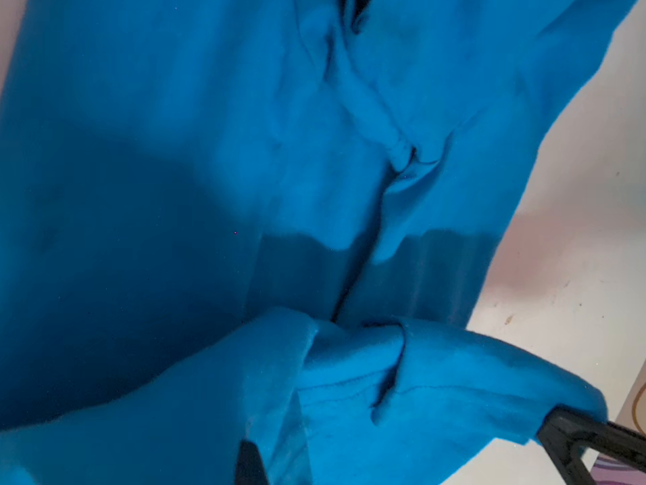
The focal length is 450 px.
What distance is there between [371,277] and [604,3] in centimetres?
14.2

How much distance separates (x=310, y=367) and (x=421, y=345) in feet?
0.170

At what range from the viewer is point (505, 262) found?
29.8 centimetres

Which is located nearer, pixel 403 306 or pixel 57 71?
pixel 57 71

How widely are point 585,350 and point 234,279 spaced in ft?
1.267

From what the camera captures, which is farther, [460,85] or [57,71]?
[460,85]

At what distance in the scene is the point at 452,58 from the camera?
6.78 inches

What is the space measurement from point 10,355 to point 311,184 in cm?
11.0

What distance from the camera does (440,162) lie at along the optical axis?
0.650 feet

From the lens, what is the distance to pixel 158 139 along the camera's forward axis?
0.118 meters

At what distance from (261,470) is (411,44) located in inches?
5.03

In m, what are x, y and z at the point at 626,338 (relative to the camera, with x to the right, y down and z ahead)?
(0.273, 0.082, 0.511)

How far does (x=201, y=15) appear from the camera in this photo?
11.1 centimetres

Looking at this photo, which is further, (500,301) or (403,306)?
(500,301)

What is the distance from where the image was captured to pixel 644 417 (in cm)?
65.7

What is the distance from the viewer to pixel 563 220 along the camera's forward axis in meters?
0.327

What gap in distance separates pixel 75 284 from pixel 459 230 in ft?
0.571

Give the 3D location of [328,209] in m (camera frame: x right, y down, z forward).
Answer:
(0.000, -0.012, 0.173)

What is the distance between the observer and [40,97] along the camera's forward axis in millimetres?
99

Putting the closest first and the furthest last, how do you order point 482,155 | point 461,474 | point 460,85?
point 460,85, point 482,155, point 461,474

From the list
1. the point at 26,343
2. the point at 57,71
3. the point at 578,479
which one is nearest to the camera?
the point at 57,71

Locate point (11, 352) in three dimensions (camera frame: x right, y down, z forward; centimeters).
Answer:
(-9.1, 3.1, 11.8)

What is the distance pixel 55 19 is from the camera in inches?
3.71
